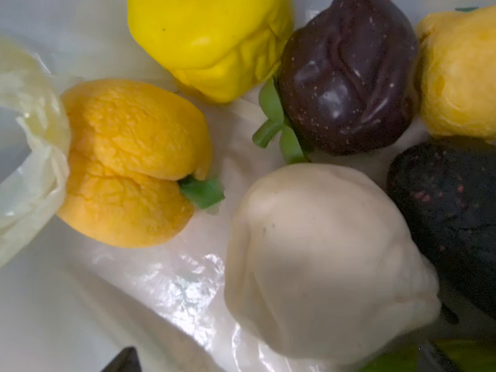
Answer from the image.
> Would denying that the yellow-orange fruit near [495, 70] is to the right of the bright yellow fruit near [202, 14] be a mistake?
yes
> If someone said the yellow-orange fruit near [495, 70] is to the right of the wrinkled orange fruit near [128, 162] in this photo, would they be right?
yes
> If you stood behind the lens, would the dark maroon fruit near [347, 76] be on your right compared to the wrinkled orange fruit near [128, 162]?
yes
